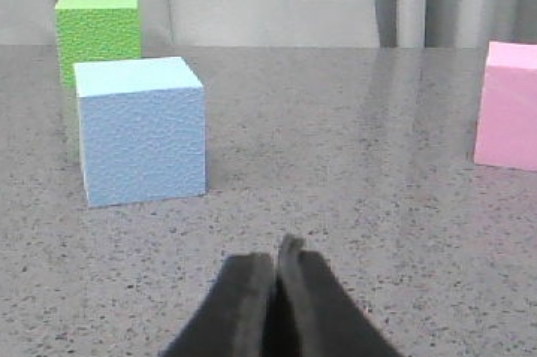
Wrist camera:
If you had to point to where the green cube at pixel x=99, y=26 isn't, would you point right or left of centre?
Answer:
right
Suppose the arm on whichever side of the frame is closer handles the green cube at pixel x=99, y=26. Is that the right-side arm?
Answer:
no
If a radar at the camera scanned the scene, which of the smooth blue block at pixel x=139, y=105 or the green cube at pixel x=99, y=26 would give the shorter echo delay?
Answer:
the smooth blue block
